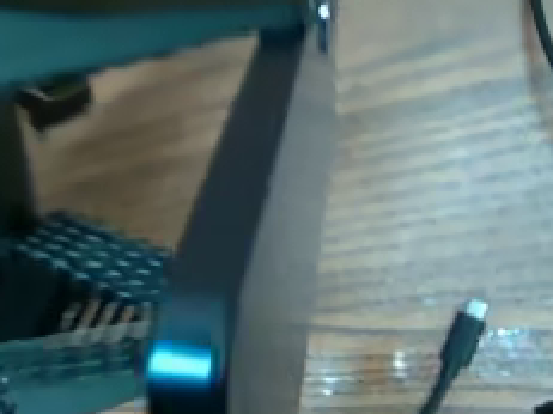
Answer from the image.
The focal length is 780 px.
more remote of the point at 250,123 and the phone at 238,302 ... The point at 250,123.
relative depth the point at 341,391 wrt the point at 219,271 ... 9.7 inches.
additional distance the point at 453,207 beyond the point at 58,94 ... 4.4 inches.
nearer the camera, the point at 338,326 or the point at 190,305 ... The point at 190,305.
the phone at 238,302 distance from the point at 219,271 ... 0.2 inches.
